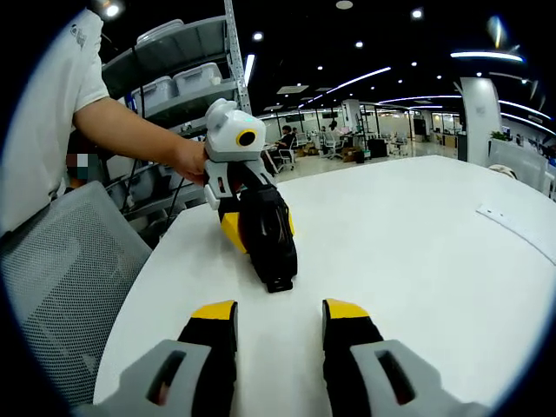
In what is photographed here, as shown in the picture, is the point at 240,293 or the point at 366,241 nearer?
the point at 240,293

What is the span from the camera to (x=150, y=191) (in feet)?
3.580

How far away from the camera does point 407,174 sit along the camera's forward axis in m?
0.428

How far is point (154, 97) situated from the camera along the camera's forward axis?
2.531ft

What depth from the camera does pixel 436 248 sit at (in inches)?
6.11

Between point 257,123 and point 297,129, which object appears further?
point 297,129

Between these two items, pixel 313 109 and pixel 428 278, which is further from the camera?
pixel 313 109

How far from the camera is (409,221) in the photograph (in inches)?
8.69

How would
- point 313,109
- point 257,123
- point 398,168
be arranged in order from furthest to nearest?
1. point 313,109
2. point 398,168
3. point 257,123

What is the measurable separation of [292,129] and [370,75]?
2994 mm

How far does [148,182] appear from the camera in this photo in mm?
1068

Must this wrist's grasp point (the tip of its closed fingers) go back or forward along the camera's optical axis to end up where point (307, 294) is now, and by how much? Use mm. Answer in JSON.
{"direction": "forward", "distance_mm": 29}

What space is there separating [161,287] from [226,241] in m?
0.124

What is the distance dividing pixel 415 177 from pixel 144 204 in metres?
1.380

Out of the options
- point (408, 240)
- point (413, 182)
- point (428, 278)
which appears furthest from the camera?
point (413, 182)

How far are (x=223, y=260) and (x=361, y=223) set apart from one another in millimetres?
199

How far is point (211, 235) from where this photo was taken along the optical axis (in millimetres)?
301

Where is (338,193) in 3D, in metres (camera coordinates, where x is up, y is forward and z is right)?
(0.045, 0.375, 0.122)

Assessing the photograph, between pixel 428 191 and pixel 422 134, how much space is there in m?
6.650

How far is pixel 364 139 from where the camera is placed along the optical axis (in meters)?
4.042

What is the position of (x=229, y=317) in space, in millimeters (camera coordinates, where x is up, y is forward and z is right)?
(-55, 84, -27)

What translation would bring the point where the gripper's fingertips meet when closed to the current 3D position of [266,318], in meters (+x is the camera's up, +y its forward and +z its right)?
(-0.026, 0.012, -0.016)

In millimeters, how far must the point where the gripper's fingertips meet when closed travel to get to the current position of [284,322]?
26

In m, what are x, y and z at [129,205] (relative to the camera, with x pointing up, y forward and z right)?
(0.067, 1.038, -1.151)

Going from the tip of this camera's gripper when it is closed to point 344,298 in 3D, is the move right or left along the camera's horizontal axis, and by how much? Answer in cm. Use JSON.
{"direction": "right", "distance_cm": 5.1}

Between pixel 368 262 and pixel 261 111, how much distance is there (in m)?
6.094

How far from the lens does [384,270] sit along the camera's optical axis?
0.513 ft
